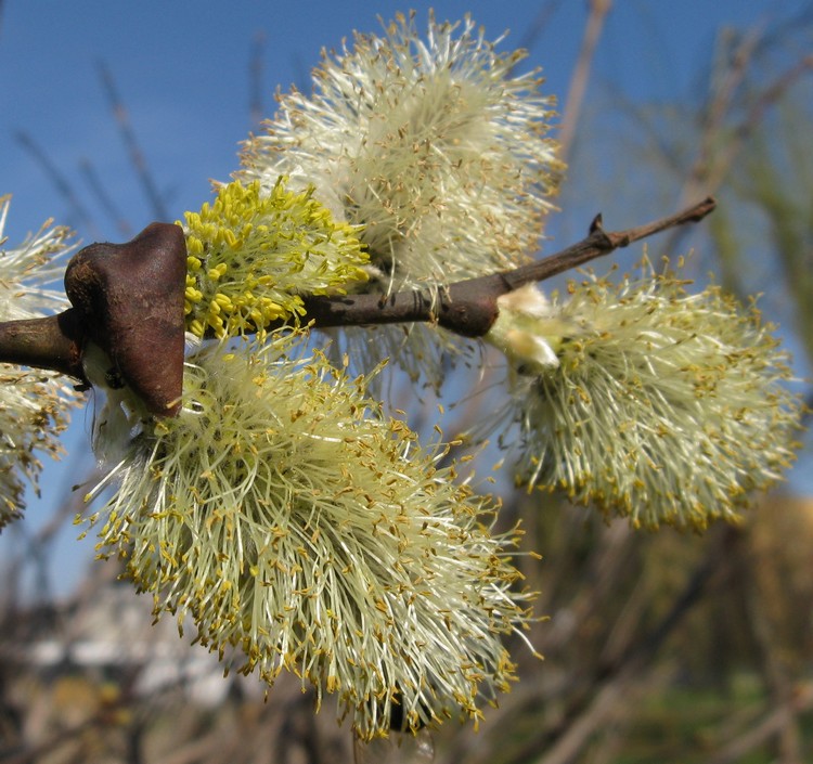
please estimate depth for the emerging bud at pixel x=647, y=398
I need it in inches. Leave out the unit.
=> 4.2
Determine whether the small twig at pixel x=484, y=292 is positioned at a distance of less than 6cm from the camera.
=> no
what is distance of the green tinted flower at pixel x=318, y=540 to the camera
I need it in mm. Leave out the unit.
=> 92
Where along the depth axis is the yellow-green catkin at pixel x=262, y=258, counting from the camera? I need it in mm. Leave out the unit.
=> 94
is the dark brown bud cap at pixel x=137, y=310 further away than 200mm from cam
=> no
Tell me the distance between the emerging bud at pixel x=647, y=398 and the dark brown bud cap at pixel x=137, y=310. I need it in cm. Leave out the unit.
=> 4.3
